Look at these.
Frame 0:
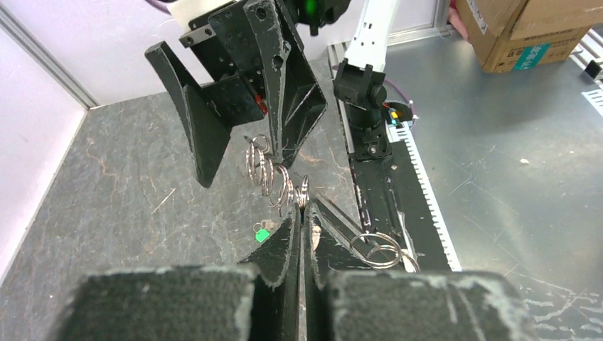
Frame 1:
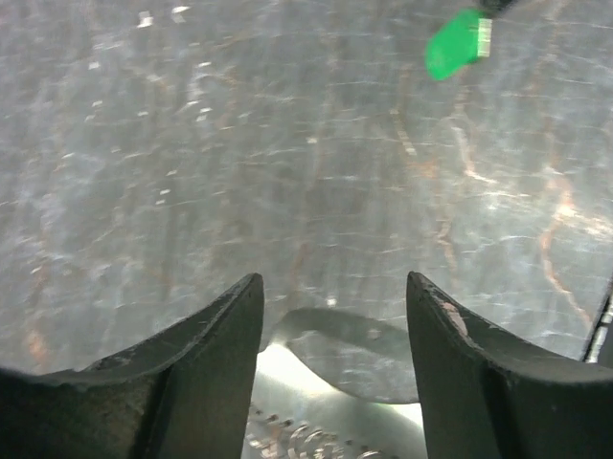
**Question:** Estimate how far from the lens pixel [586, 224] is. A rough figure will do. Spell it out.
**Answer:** twenty-five centimetres

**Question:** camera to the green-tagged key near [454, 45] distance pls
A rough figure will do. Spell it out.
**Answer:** nineteen centimetres

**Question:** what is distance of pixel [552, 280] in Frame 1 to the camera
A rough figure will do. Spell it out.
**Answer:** twenty-five centimetres

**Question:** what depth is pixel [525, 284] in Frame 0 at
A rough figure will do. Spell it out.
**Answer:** forty-three centimetres

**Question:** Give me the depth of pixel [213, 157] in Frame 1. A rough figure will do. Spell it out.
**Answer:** twenty-eight centimetres

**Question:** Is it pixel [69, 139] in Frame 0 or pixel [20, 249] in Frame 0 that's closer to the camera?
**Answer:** pixel [20, 249] in Frame 0

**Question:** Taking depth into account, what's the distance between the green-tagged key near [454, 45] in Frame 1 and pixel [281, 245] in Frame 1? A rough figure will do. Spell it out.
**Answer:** fifteen centimetres

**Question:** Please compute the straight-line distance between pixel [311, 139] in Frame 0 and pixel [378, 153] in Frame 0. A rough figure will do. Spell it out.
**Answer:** fifteen centimetres

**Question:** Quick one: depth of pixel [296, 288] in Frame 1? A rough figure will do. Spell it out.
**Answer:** twenty-seven centimetres

